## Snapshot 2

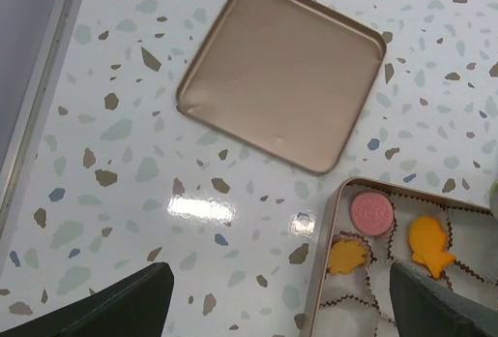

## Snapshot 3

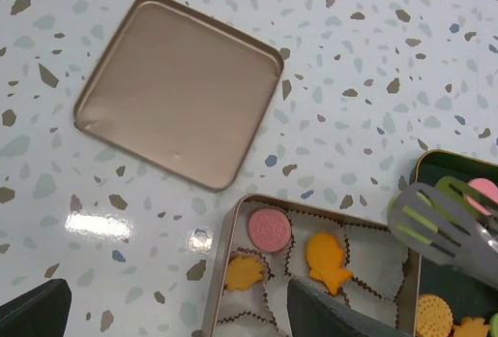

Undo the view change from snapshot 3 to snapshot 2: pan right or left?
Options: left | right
right
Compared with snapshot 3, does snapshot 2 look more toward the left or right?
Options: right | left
left
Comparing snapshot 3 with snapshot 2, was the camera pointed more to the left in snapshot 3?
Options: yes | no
no
